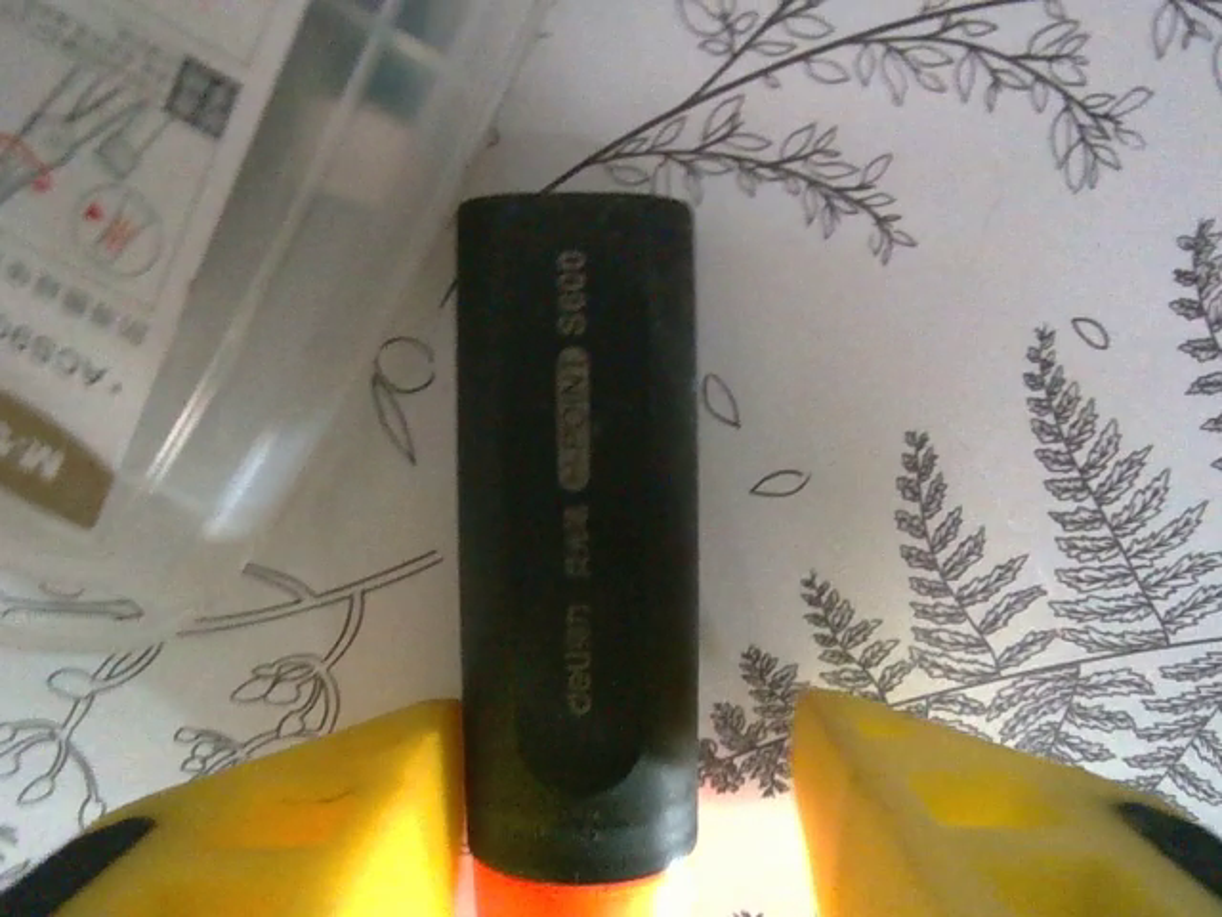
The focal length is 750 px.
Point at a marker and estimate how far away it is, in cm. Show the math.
Location: (579, 577)
Edge pixels: (461, 557), (696, 554)
Size in the image = sqrt((696 - 461)^2 + (557 - 554)^2) = 235 px
Physical size ≈ 2.6 cm
Depth = focal length * physical size / size in the image = 750 * 2.6 / 235 = 8.3 cm
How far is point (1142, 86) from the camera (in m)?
0.078
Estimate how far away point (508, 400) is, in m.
0.076
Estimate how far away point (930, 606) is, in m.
0.092
